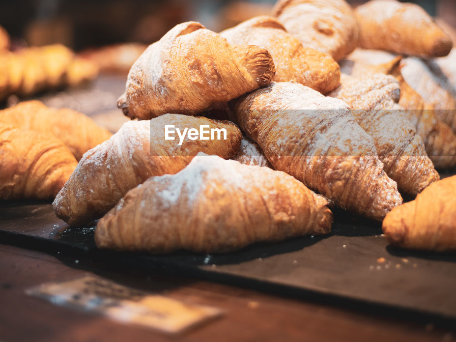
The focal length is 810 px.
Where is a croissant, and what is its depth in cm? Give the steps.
Location: (213, 210)
Endpoints: (98, 222), (327, 201)
Apparent size = sqrt((327 - 98)^2 + (222 - 201)^2) = 230 px
Real size ≈ 14.0 cm
Depth = focal length * real size / apparent size = 810 * 14.0 / 230 = 49.3 cm
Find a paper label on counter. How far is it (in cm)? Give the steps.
Location: (126, 303)
Endpoints: (28, 290), (220, 314)
Apparent size = sqrt((220 - 28)^2 + (314 - 290)^2) = 193 px
Real size ≈ 10.7 cm
Depth = focal length * real size / apparent size = 810 * 10.7 / 193 = 44.9 cm
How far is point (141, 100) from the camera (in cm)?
58.2
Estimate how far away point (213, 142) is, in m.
0.542
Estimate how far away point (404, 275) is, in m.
0.471
